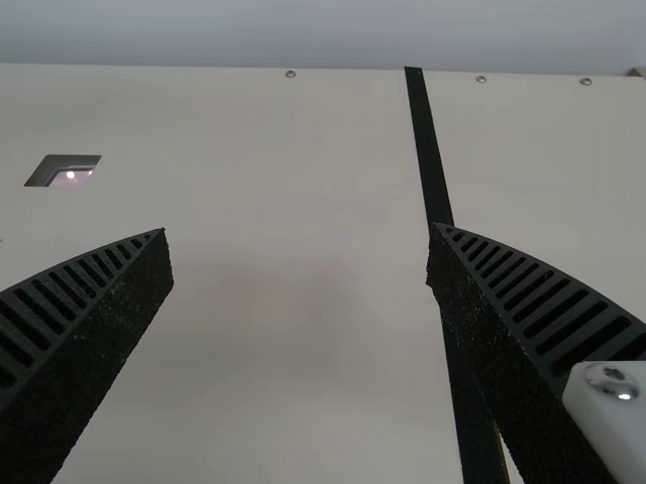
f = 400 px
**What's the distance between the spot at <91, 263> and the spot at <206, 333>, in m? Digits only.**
0.214

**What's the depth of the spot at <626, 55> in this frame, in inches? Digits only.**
21.6

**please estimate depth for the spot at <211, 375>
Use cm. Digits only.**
28.0

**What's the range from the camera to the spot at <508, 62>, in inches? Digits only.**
22.2

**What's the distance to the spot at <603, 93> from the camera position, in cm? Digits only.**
50.0

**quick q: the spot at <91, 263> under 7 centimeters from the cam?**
No

